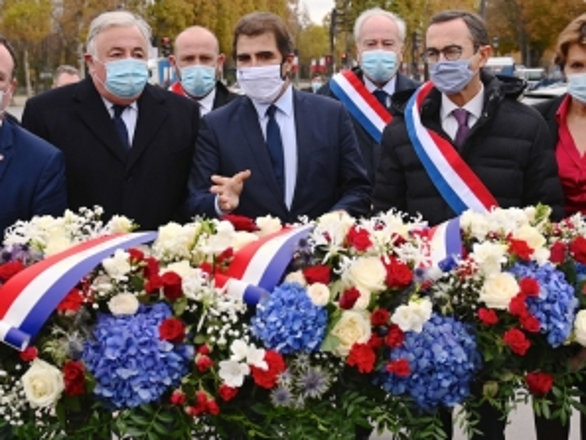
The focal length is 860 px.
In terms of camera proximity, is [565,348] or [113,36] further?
[113,36]

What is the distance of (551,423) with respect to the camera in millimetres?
3885

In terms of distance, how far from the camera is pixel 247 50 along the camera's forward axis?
13.3 ft

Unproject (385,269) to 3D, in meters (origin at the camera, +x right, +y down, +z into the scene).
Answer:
(0.27, 0.14, 2.47)

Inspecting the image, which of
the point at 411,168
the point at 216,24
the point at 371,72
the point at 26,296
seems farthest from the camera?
the point at 216,24

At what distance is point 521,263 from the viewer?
259 centimetres

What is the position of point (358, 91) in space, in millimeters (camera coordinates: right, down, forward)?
(424, -834, 5601)

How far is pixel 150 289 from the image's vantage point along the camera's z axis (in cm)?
243

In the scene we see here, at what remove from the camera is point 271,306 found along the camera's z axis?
7.74 feet

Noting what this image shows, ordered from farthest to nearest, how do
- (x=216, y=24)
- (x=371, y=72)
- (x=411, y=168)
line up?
(x=216, y=24)
(x=371, y=72)
(x=411, y=168)

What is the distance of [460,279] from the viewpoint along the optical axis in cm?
252

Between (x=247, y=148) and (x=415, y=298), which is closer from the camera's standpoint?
(x=415, y=298)

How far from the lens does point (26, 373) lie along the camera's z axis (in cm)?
227

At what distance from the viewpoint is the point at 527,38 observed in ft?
200

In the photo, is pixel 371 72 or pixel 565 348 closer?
pixel 565 348

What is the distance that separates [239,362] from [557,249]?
1.06m

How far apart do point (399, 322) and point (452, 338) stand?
156mm

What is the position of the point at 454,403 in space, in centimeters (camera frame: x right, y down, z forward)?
(46, 52, 246)

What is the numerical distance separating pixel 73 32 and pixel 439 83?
46458 mm

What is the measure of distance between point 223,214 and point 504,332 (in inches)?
61.4

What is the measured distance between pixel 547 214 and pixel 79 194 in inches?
85.4

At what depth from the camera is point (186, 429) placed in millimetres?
2354

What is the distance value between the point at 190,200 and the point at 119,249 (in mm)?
1493
